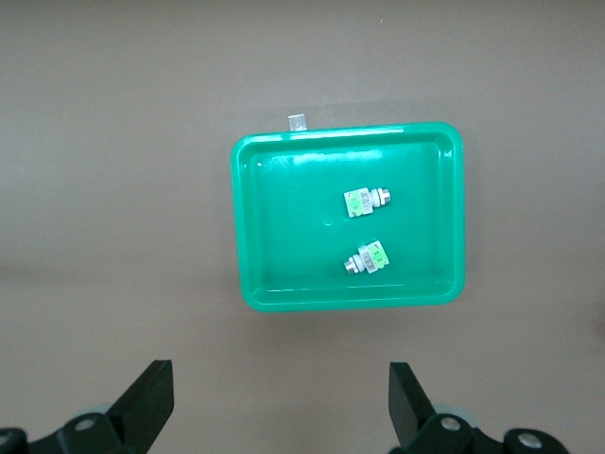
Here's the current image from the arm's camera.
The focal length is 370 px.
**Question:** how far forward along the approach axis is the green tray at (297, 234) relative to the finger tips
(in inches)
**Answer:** 16.0

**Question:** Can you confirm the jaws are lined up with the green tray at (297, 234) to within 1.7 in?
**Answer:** yes

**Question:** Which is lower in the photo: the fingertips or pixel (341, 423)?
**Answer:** pixel (341, 423)

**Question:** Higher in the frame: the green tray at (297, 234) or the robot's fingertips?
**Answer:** the green tray at (297, 234)

